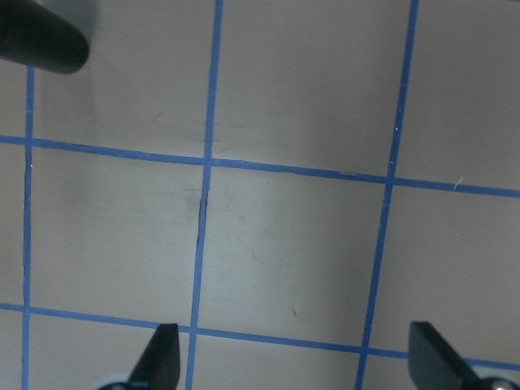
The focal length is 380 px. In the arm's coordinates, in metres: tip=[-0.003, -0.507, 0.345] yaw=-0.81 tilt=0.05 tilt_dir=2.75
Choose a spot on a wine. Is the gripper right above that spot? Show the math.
Wine: pixel (36, 36)
Where the gripper would land: (282, 207)
Offset right in the picture ~ -0.252 m
Offset up in the picture ~ 0.196 m
Picture right, in the arm's axes = (cos(yaw), sin(yaw)) = (cos(-0.81), sin(-0.81)) = (0.689, -0.724)
Picture up, in the arm's axes = (-sin(yaw), cos(yaw)) = (0.724, 0.689)
Move = offset right * picture right + offset up * picture up = -0.252 * (0.689, -0.724) + 0.196 * (0.724, 0.689) = (-0.032, 0.317) m
Goal = tip + move = (-0.003, -0.507) + (-0.032, 0.317) = (-0.035, -0.190) m
Distance to move = sqrt((-0.032)**2 + 0.317**2) = 0.319 m
Lined up (within 0.02 m)? 0.319 >= 0.02, so no
